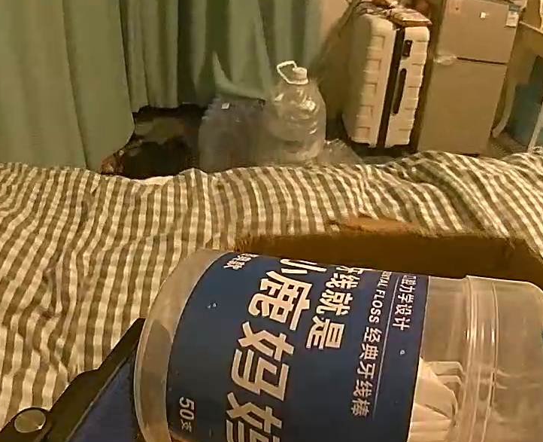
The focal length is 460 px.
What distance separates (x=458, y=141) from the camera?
2.123m

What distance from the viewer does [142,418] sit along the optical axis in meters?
0.096

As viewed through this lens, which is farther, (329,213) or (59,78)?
(59,78)

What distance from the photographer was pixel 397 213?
629mm

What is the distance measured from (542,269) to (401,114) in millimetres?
1755

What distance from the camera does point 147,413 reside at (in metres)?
0.095

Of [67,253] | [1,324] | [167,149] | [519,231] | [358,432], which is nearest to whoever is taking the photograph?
[358,432]

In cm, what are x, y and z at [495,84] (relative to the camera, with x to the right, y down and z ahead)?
(105.8, -65.1, 195.6)

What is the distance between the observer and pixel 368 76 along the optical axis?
1.874m

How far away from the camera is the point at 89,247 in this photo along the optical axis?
20.65 inches

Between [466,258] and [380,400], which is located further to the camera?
[466,258]

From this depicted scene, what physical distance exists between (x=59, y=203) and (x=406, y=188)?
19.77 inches

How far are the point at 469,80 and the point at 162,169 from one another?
141.6 cm

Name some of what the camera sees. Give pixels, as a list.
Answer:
- clear floss-pick jar [351, 388]

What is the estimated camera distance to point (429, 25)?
1.761 metres

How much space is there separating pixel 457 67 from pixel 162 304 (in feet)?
6.867

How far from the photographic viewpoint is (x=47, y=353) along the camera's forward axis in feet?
1.272

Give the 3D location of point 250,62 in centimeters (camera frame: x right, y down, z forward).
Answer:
(-11.6, -74.3, 211.3)
